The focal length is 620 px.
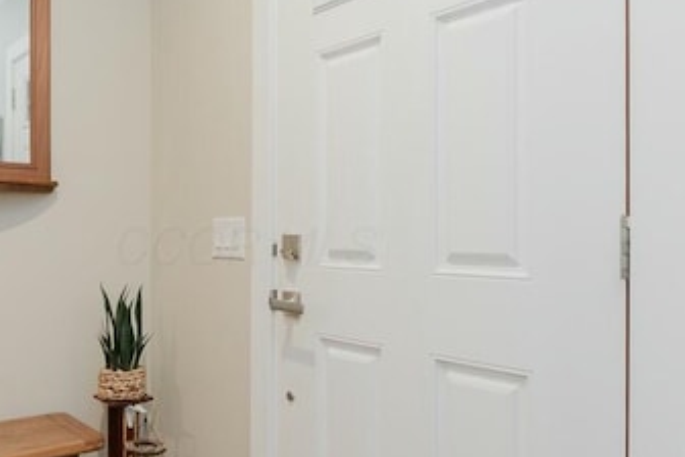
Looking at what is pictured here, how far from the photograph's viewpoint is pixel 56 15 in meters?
2.22

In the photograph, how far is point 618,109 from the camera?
1.21m

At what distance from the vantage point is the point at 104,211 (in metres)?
2.36

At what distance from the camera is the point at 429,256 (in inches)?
59.5

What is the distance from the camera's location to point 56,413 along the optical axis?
2.18m

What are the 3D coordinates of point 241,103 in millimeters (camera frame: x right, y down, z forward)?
(-341, -414, 2037)

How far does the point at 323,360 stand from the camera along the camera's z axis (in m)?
1.77

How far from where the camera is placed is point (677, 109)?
1137mm

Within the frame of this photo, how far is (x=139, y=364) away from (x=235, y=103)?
1072mm

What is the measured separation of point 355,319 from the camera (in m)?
1.67

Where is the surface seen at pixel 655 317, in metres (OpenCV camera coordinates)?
(0.52, 0.15, 1.16)

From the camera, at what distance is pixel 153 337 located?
2457mm

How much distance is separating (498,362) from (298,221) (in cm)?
72

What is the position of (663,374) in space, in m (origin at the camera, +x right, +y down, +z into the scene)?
(0.53, 0.25, 1.15)

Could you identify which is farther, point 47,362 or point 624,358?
point 47,362

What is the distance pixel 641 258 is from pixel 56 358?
1.96 m

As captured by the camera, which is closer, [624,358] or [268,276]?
[624,358]

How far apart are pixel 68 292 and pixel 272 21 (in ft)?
4.13

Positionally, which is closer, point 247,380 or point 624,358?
point 624,358

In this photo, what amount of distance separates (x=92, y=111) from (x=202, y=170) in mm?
540

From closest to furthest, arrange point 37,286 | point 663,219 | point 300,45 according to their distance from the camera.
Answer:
point 663,219, point 300,45, point 37,286

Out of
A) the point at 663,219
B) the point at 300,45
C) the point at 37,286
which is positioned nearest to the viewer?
the point at 663,219

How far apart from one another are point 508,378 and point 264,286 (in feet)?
2.71
